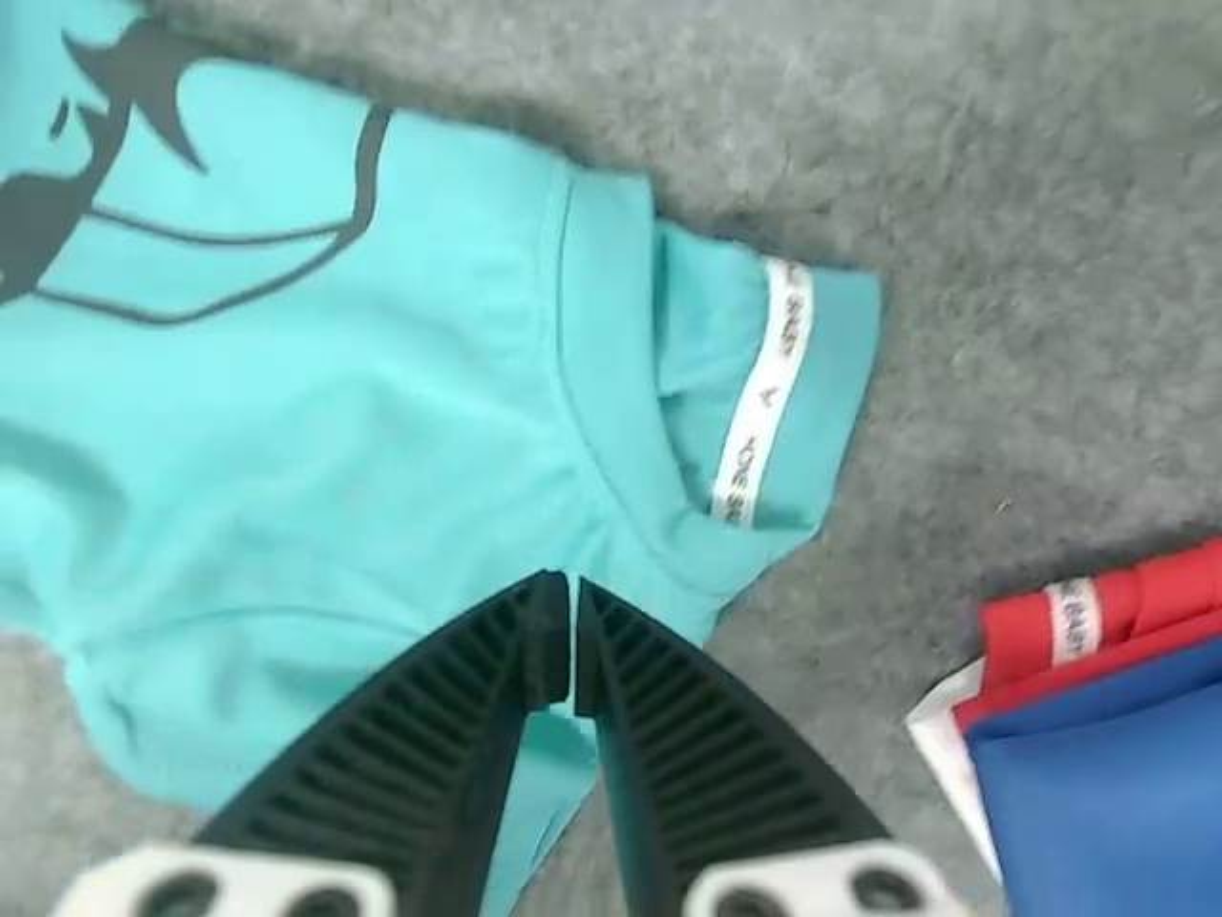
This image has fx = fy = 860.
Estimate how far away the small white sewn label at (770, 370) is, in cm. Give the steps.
Physical size ≈ 5.9 cm
Endpoints: (735, 522), (796, 263)
Size in the image = sqrt((796 - 735)^2 + (522 - 263)^2) = 266 px
Distance = focal length * physical size / size in the image = 860 * 5.9 / 266 = 19.1 cm
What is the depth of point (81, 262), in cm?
18.5
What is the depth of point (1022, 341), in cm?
20.7
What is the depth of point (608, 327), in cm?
18.3
